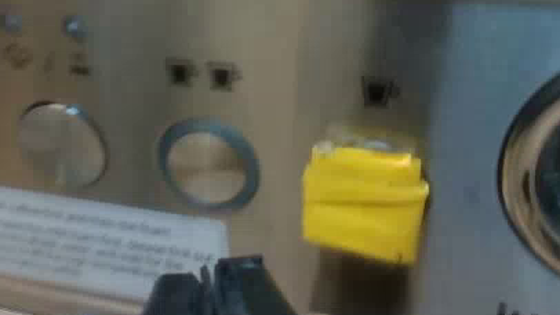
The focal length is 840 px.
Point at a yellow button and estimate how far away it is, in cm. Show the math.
Position in the image: (363, 198)
Edge pixels: (304, 196), (423, 210)
Size in the image = √((423 − 304)² + (210 − 196)²) = 120 px
Physical size ≈ 2.1 cm
Distance from the camera = focal length × physical size / size in the image = 840 × 2.1 / 120 = 14.7 cm
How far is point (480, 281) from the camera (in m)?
0.154
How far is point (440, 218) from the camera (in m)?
0.149
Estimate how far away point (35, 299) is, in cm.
19.7
